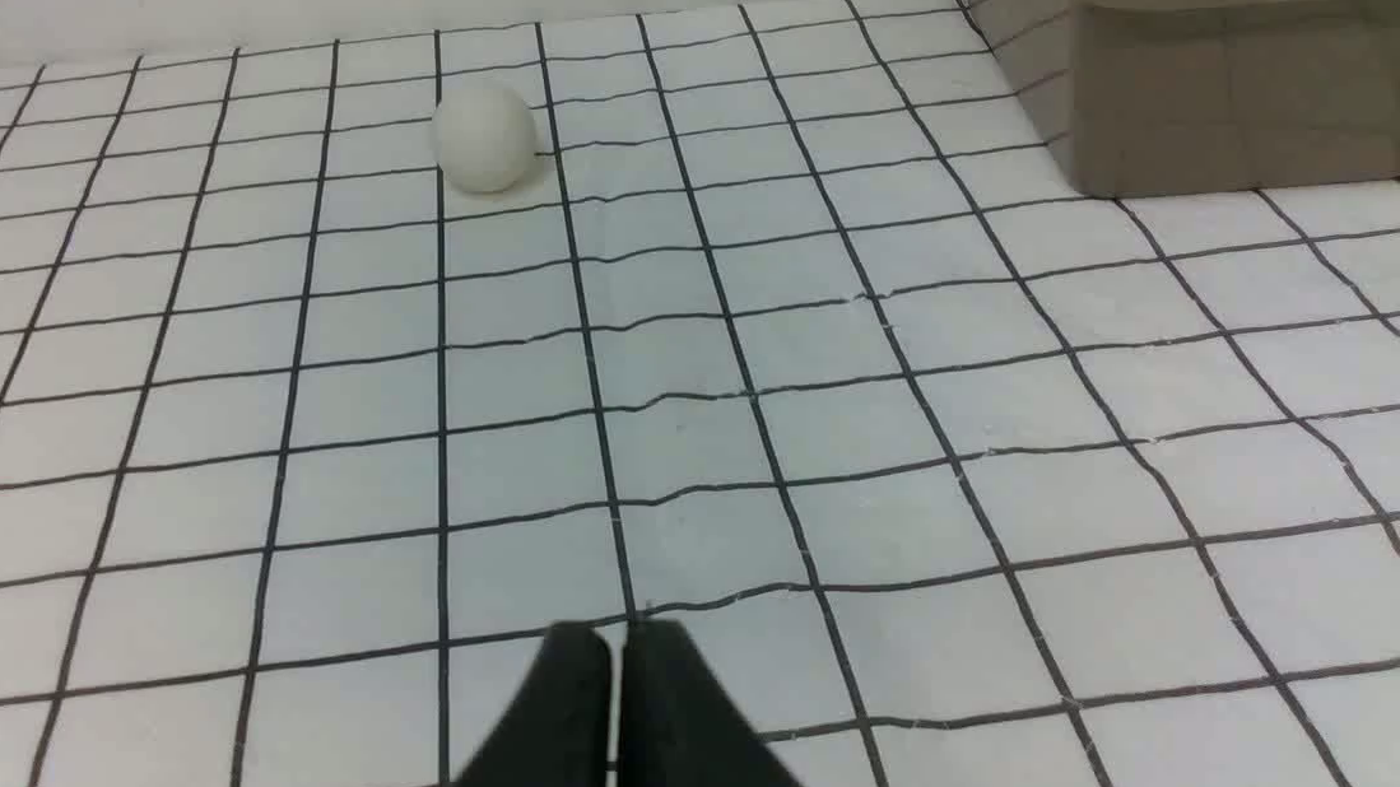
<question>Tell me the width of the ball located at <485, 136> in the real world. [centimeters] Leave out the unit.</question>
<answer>4.1</answer>
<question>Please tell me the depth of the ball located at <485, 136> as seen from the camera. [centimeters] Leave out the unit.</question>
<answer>42.3</answer>
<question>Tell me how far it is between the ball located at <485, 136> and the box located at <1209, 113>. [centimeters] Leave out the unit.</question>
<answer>24.0</answer>
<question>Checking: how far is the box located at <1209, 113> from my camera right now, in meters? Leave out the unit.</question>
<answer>0.362</answer>
